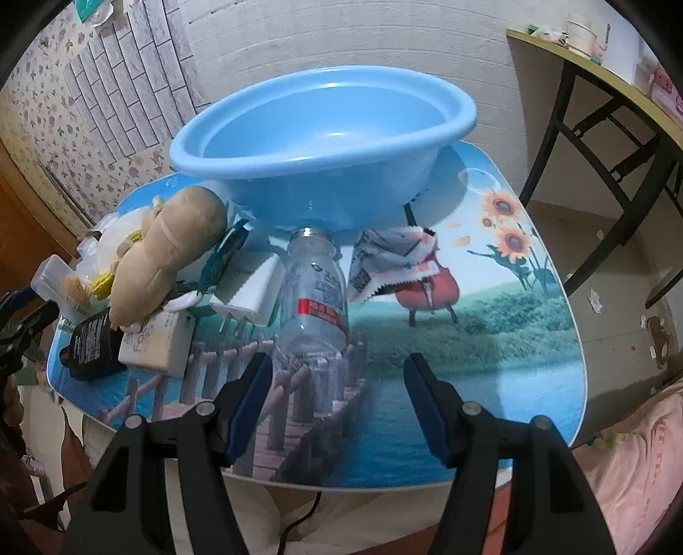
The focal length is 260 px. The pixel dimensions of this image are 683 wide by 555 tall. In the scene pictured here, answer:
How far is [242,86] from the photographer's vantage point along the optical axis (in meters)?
0.57

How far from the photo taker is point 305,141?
27.4 centimetres

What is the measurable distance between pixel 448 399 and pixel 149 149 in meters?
1.18

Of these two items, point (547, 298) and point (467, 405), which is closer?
point (467, 405)

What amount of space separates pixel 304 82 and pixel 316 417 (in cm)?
33.7

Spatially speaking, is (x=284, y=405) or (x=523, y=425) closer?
(x=523, y=425)

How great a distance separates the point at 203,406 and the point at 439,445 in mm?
77

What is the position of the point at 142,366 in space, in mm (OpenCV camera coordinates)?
(-140, 56, 142)

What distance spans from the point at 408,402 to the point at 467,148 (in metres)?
0.30

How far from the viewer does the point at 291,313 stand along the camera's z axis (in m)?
0.13

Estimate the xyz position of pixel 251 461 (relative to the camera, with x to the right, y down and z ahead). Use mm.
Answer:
(-52, 102, 123)

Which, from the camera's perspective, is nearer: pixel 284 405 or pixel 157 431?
pixel 157 431

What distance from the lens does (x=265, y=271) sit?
0.16m

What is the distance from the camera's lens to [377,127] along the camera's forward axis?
0.25 m

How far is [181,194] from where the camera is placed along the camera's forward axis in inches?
5.21

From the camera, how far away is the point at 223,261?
0.16 metres

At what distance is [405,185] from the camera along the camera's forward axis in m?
0.15
